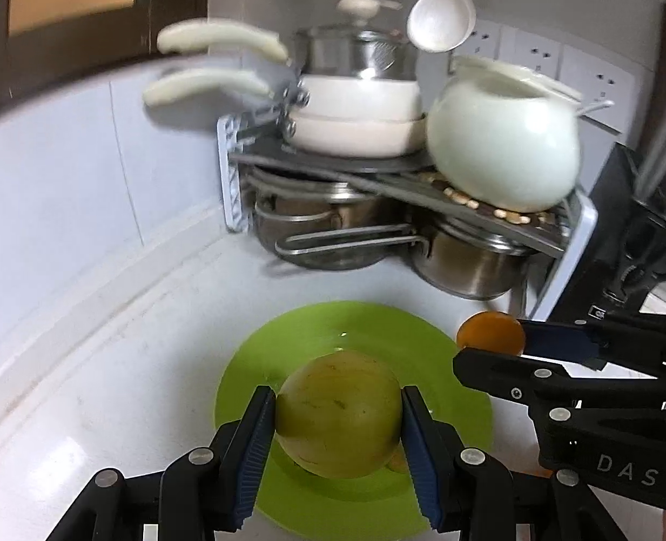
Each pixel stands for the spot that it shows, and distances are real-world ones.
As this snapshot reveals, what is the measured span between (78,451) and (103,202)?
243 mm

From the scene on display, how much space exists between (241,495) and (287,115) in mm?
354

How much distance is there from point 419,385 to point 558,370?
0.180 metres

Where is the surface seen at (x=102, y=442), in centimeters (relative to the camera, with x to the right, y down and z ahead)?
(-19.6, 13.7, 20.1)

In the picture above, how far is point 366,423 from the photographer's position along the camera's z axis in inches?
3.87

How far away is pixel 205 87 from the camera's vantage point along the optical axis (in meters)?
0.280

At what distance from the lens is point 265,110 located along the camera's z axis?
395 mm

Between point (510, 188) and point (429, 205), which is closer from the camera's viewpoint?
point (510, 188)

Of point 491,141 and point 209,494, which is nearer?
point 209,494

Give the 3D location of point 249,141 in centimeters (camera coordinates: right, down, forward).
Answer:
(-10.2, -16.1, 38.0)

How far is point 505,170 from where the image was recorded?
9.30 inches

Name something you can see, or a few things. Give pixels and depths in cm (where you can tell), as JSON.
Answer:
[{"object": "large yellow-green fruit", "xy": [340, 413], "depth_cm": 9.8}, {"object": "white spoon", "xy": [442, 19]}, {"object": "round white pot", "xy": [502, 143], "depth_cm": 22.5}, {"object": "white table", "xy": [69, 375], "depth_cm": 24.7}, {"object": "green plate", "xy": [351, 504], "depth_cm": 18.0}]

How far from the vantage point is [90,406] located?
0.742ft

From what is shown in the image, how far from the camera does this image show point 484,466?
6.6cm

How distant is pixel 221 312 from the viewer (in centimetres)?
33.4

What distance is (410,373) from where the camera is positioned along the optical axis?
0.908ft

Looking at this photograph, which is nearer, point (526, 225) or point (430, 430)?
point (430, 430)

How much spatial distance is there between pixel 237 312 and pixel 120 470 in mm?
198
